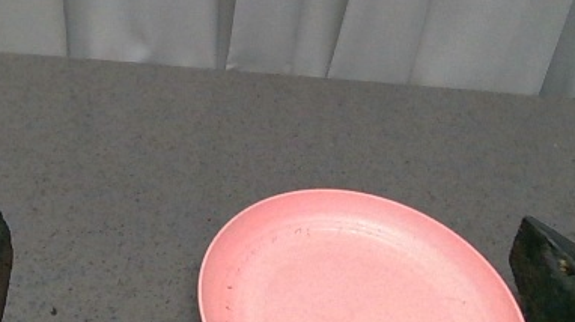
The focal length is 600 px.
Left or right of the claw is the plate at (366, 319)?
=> Right
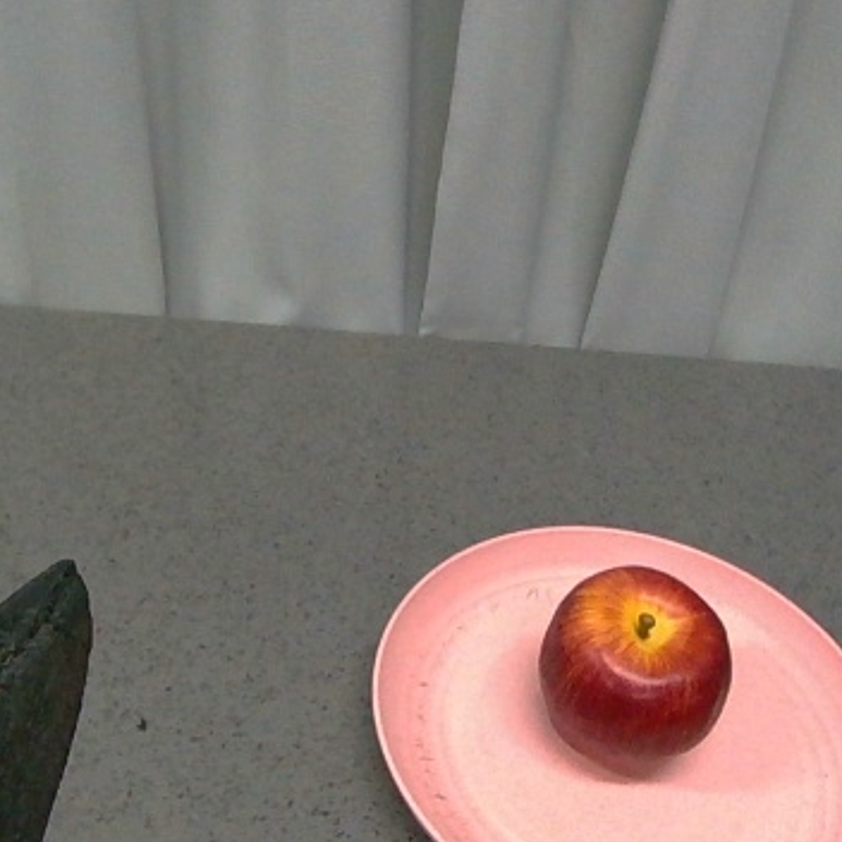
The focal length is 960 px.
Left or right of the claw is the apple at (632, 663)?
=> Right
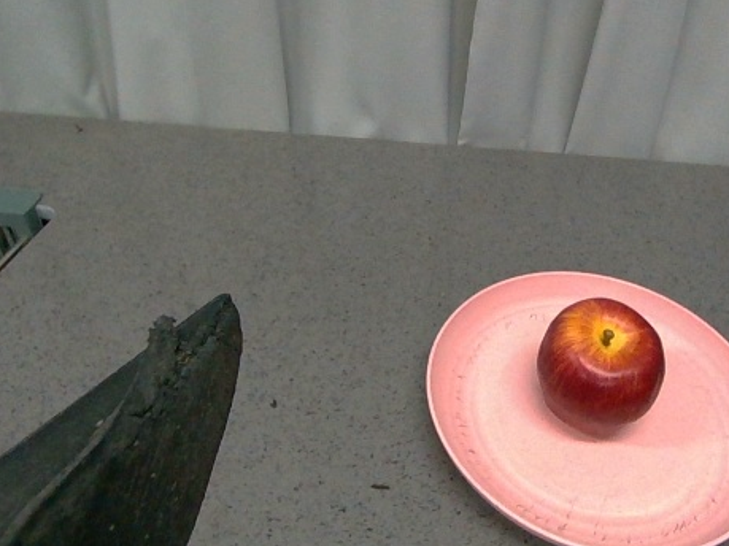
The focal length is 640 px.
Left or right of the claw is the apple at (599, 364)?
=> Right
